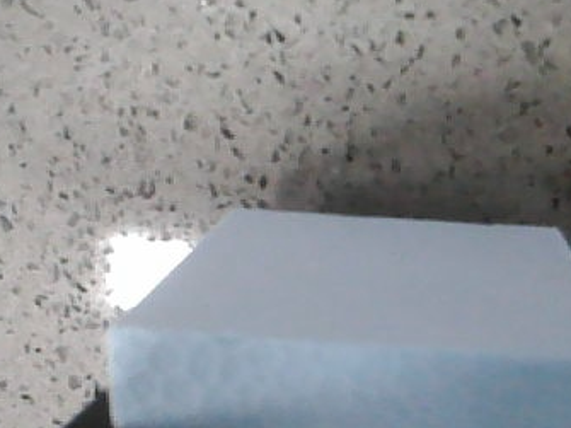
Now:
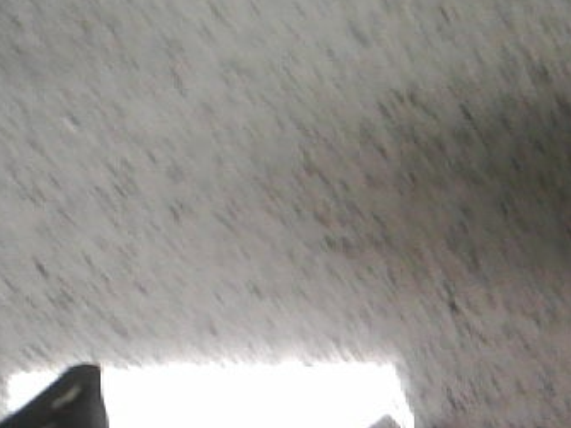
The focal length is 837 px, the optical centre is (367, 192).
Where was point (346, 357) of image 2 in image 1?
out of view
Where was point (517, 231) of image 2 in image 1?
out of view
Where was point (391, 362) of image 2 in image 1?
out of view
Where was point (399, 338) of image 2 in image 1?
out of view
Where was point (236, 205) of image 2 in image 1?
out of view
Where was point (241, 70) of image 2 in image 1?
out of view
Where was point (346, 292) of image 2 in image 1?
out of view
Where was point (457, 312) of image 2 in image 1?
out of view
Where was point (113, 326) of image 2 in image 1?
out of view
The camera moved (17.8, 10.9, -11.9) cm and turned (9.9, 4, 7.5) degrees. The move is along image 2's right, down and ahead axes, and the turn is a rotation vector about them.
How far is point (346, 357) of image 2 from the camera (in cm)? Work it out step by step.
Match in image 1: out of view, so can't triangulate
Depth ≈ 26.6 cm
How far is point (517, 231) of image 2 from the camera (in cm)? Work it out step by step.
Match in image 1: out of view, so can't triangulate
Depth ≈ 26.4 cm
